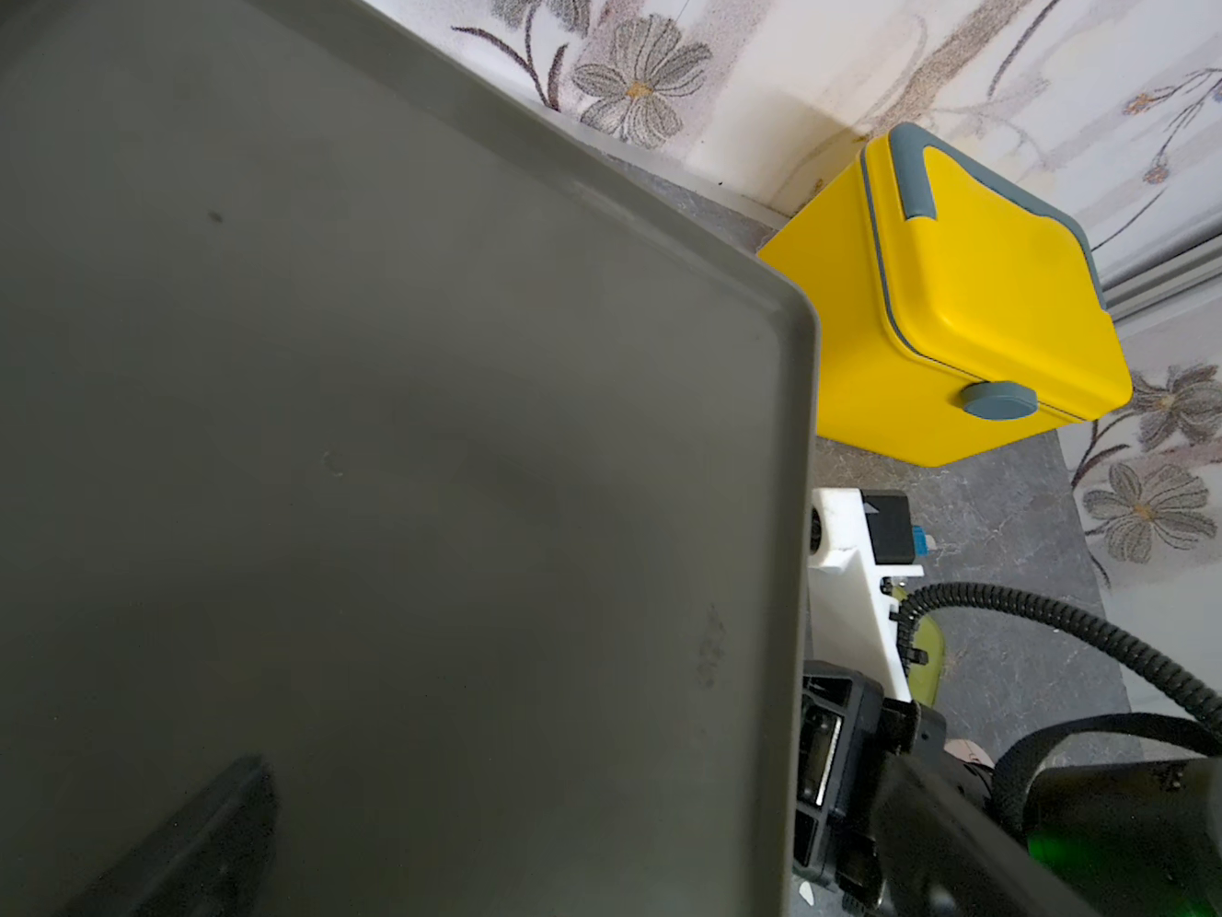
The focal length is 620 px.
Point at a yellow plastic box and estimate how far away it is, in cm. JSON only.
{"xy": [945, 272], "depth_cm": 36.4}
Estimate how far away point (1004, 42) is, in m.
0.474
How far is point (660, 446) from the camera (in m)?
0.157
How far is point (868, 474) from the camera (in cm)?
50.4
